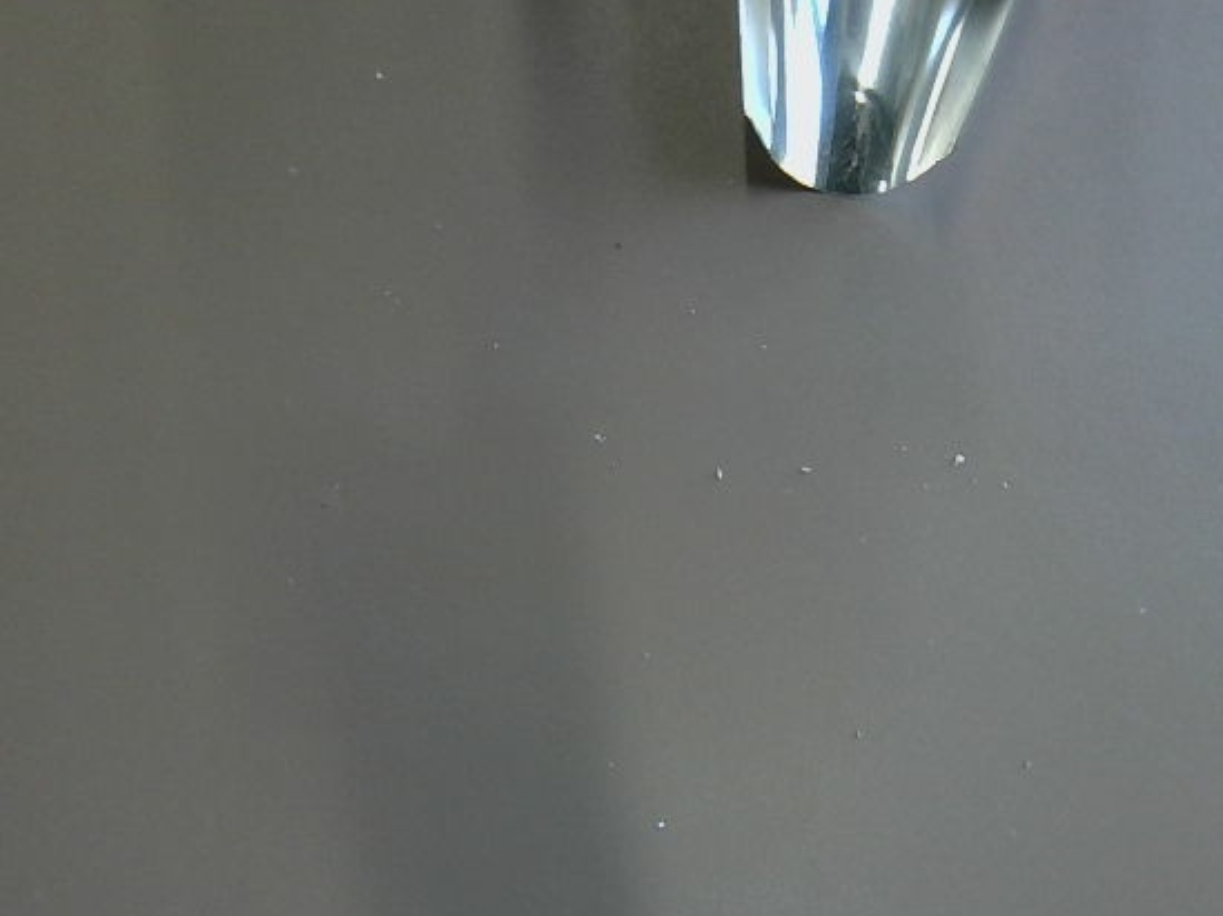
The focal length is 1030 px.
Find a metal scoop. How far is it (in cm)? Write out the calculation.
Pixel: (858, 81)
Edges: (745, 93), (976, 93)
Size in pixels = 976 - 745 = 231 px
Real size ≈ 7.2 cm
Distance from the camera = focal length × real size / size in pixels = 1030 × 7.2 / 231 = 32.1 cm
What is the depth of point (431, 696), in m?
0.348
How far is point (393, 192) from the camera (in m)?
0.342
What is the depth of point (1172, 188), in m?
0.340
